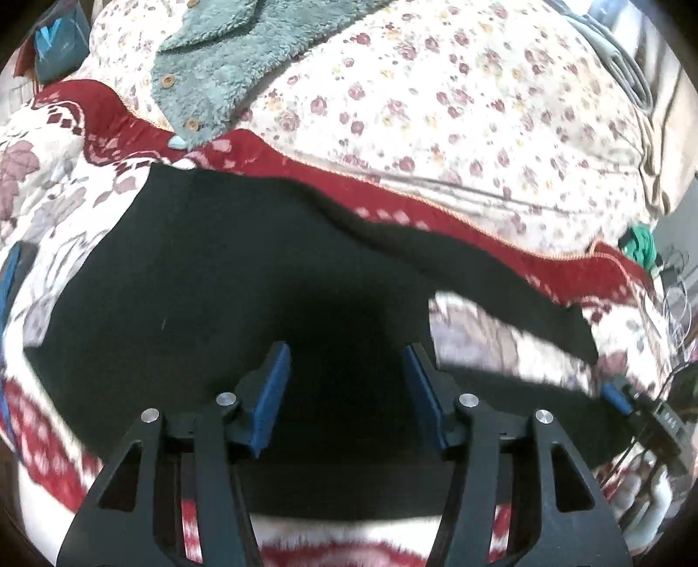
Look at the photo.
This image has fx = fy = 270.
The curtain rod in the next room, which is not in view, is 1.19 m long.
**Question:** Compared with the blanket seen at (502, 332), is the floral quilt seen at (436, 100) farther from the camera?
**Answer:** Yes.

**Question:** Does the camera see point (434, 305) at a greater distance than point (422, 166)?
**Answer:** No.

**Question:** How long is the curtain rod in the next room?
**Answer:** The curtain rod is 1.19 m long.

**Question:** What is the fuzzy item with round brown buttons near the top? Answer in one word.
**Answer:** Garment

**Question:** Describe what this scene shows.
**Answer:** A dark piece of clothing is laid out on a bed covered in white and red floral bedding, with a fuzzy grey-green item with buttons behind it. Two black gripper fingers with blue pads reach in from the bottom of the view. Another gripper can be seen at the right edge, near some cables.

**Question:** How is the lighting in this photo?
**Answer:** Bright, with washed-out pale areas.

